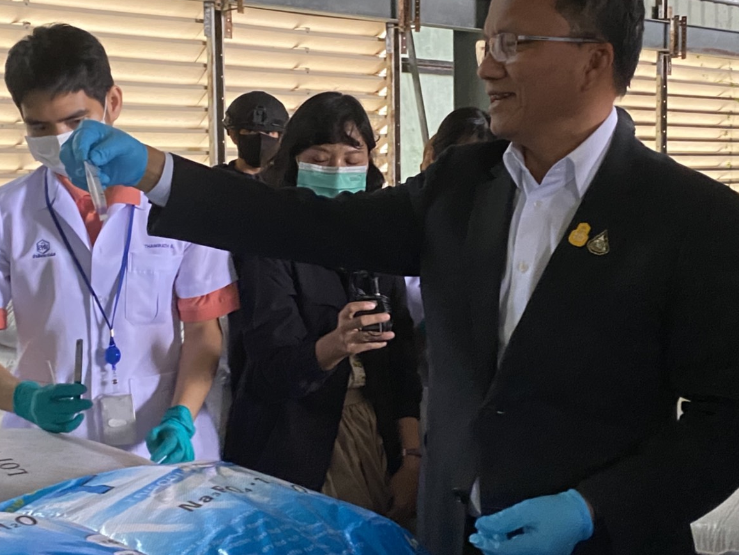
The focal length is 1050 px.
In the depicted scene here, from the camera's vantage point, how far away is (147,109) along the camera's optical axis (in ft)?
17.3

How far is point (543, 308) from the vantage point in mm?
1337

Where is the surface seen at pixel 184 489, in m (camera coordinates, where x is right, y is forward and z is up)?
(-0.25, 1.44, -0.29)

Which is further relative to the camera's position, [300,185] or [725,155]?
[725,155]

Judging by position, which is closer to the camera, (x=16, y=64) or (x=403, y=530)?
(x=403, y=530)

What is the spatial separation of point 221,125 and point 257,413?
343cm

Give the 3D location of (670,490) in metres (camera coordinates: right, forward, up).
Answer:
(0.37, 1.30, -0.26)

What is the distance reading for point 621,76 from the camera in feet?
4.77

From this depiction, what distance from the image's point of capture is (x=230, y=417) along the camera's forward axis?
7.62ft

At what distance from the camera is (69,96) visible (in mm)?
1944

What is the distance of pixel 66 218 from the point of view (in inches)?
79.3

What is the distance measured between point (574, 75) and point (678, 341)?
0.38m

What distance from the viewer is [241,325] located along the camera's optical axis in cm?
228

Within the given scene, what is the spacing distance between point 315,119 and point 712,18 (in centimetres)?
696

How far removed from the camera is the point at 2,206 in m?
2.02

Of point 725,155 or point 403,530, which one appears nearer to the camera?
point 403,530

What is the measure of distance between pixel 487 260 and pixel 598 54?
1.05ft

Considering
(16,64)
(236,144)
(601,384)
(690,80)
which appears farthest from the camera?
(690,80)

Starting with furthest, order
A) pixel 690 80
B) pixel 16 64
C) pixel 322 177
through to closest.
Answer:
1. pixel 690 80
2. pixel 322 177
3. pixel 16 64

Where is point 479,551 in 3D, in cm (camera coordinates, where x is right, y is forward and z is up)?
(16, 149, -39)

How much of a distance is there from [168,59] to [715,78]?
5.21 metres

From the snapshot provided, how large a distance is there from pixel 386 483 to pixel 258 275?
57 centimetres

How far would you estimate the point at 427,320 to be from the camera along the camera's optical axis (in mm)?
1542
